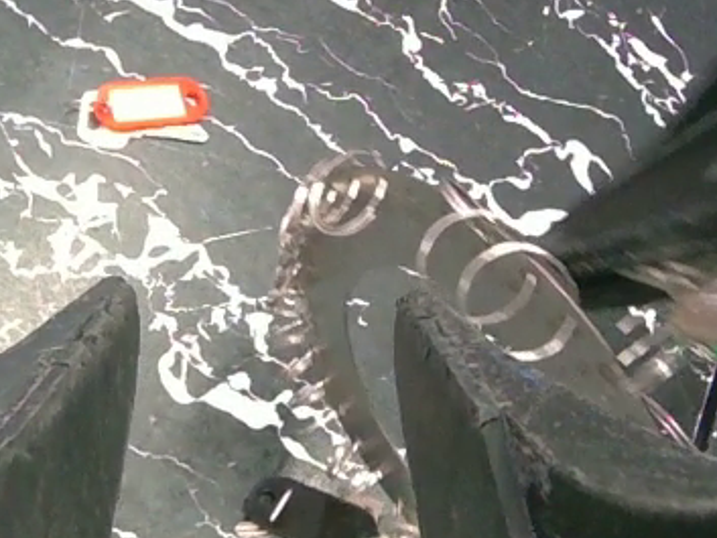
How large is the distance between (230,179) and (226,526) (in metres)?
0.136

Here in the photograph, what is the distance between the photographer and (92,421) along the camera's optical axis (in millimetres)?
110

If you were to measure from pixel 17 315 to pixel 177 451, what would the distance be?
77mm

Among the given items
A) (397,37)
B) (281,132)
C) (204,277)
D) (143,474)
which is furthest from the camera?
(397,37)

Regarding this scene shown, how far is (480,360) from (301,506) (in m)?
0.227

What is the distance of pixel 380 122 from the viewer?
39.8 centimetres

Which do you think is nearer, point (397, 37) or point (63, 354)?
point (63, 354)

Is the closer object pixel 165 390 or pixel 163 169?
pixel 165 390

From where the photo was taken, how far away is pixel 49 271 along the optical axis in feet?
1.057

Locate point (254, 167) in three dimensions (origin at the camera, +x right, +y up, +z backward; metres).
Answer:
(-0.044, 0.043, -0.368)

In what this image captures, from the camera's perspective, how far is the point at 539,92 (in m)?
0.439

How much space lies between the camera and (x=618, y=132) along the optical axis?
1.478 ft

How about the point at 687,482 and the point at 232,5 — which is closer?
the point at 687,482

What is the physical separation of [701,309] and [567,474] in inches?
3.31

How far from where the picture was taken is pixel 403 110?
40.5 cm

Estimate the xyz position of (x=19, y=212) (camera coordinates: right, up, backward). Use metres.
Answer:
(-0.130, 0.022, -0.324)

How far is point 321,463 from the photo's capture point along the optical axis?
340 millimetres

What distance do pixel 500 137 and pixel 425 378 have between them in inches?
12.53

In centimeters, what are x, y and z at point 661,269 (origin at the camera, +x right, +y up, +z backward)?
(5.4, 0.0, -16.5)

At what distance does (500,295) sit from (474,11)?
11.90 inches

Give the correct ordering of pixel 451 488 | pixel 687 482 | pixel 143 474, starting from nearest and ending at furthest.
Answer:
pixel 687 482 → pixel 451 488 → pixel 143 474

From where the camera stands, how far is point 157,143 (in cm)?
35.5

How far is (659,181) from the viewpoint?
17.1 cm
